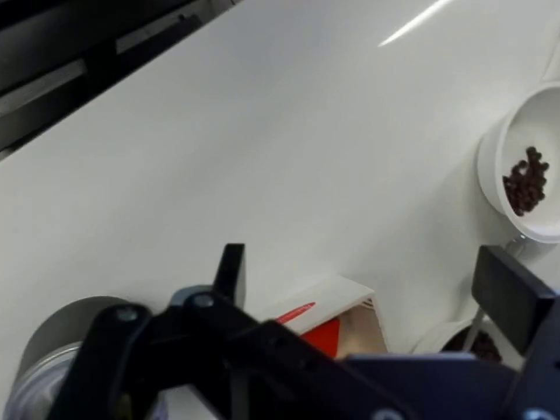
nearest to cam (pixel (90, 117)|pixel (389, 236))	Pixel (90, 117).
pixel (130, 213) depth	13 in.
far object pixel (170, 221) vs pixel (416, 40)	Pixel (416, 40).
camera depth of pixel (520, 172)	18 in.
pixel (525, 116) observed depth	17 in.
